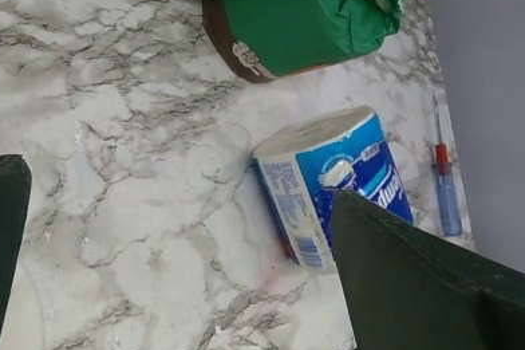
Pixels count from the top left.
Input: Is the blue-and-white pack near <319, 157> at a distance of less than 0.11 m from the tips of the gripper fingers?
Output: no
